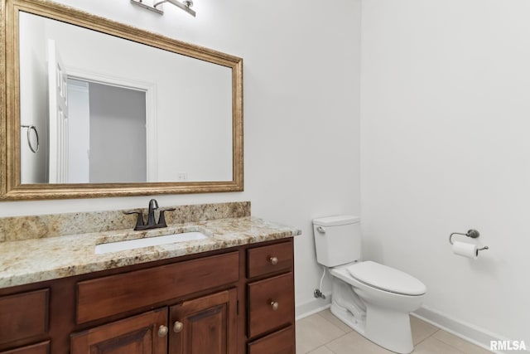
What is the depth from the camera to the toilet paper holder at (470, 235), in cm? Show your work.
Opposite edges: (448, 239), (488, 246)
Real size parallel to the image plane ≈ 26.9 cm
Size in the image = √((488 - 448)² + (246 - 239)²) = 41 px
Focal length ≈ 260 px
Distance = focal length · real size / size in the image = 260 · 26.9 / 41 = 170.6 cm
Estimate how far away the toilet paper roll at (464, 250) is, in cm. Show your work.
Opposite edges: (451, 247), (477, 252)
Real size parallel to the image plane ≈ 16.8 cm
Size in the image = √((477 - 451)² + (252 - 247)²) = 26 px
Distance = focal length · real size / size in the image = 260 · 16.8 / 26 = 168.0 cm
